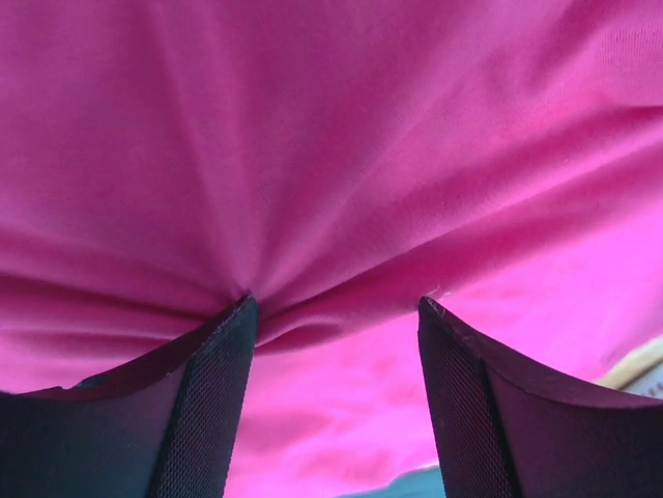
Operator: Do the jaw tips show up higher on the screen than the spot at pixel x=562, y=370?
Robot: Yes.
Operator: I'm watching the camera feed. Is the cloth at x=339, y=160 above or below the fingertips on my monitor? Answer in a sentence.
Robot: The cloth at x=339, y=160 appears above the fingertips in the photo.
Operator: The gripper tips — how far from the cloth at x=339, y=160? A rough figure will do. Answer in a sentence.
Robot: From the fingertips, the distance to the cloth at x=339, y=160 comes to 6cm.
